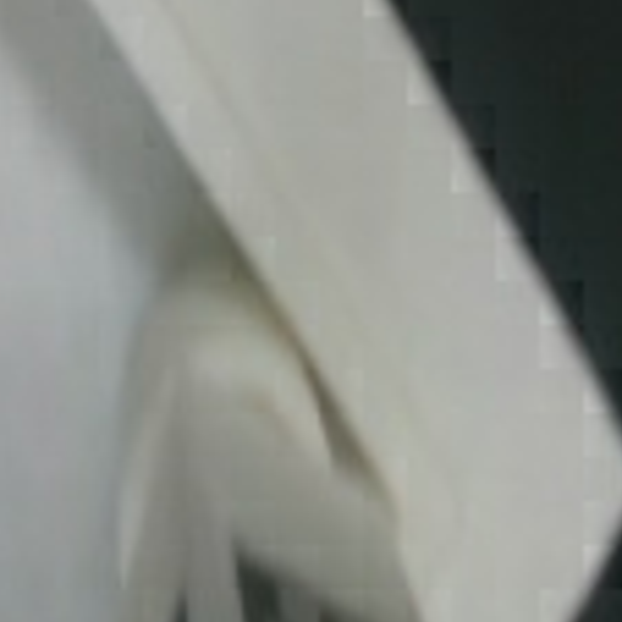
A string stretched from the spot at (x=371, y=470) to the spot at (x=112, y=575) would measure 50 mm.
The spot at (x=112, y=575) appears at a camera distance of 151 mm.
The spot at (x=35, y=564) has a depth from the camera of 149 mm.
